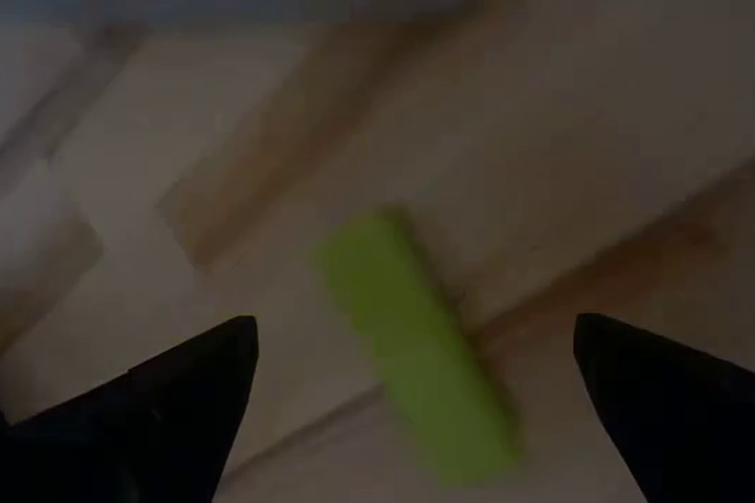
Where in the image can you see the yellow-green block? It may not be in the frame, in which case answer can't see it. (413, 348)
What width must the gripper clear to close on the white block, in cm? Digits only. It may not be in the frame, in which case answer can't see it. can't see it
